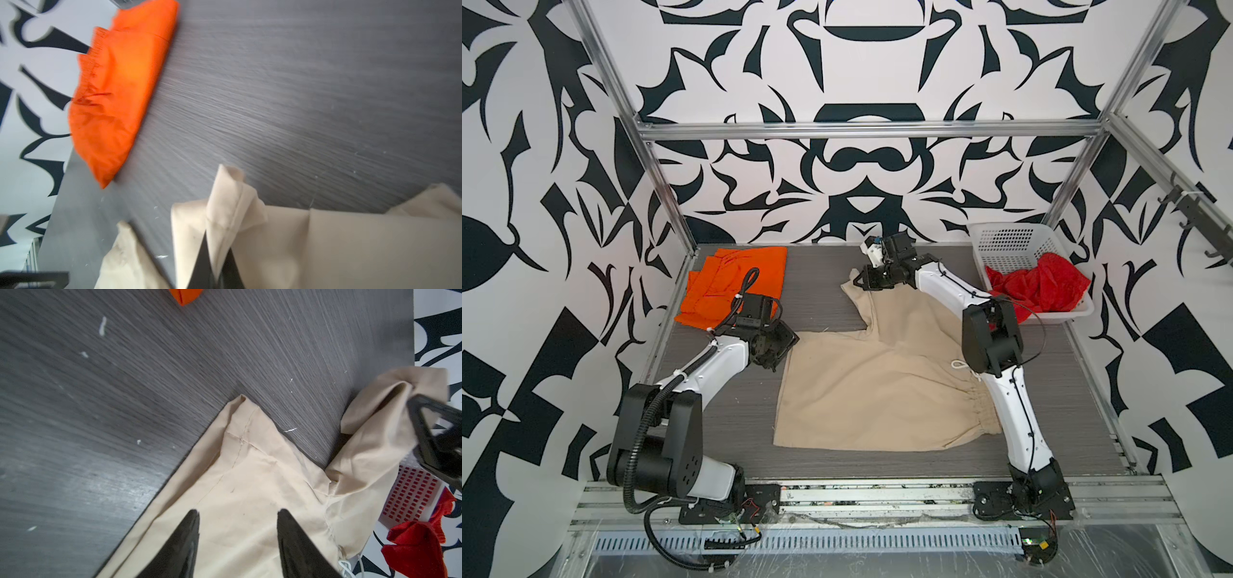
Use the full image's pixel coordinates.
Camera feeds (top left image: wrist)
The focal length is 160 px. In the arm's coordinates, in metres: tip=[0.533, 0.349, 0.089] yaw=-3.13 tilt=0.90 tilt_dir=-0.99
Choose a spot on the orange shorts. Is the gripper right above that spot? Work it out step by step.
Orange shorts: pixel (114, 95)
Going straight down, the gripper lands at: (258, 221)
Error right in the image ≈ -0.252 m
Error up in the image ≈ 0.185 m
Image right, in the arm's axes = (cos(yaw), sin(yaw)) = (cos(-3.13), sin(-3.13)) = (-1.000, -0.012)
Image up, in the arm's axes = (-sin(yaw), cos(yaw)) = (0.012, -1.000)
Move = error right * image right + error up * image up = -0.252 * (-1.000, -0.012) + 0.185 * (0.012, -1.000) = (0.254, -0.182) m
New position = tip + move = (0.533, 0.349) + (0.254, -0.182) = (0.787, 0.167) m
Distance to move = sqrt(0.254^2 + (-0.182)^2) = 0.312 m
Lined up (within 0.02 m)? 0.312 >= 0.02, so no
